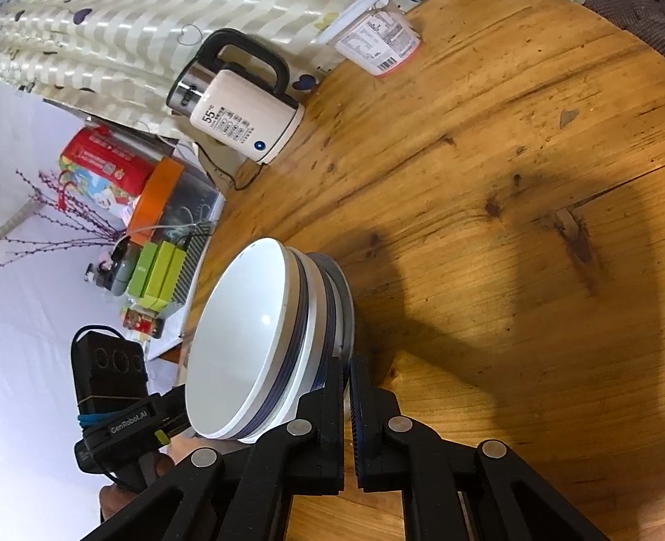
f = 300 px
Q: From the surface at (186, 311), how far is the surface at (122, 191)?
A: Around 413mm, point to point.
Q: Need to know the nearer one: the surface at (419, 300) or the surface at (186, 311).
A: The surface at (419, 300) is closest.
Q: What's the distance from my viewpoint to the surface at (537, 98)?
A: 140mm from the camera.
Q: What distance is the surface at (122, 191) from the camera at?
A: That's 692mm.
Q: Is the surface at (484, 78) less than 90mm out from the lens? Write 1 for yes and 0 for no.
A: 0
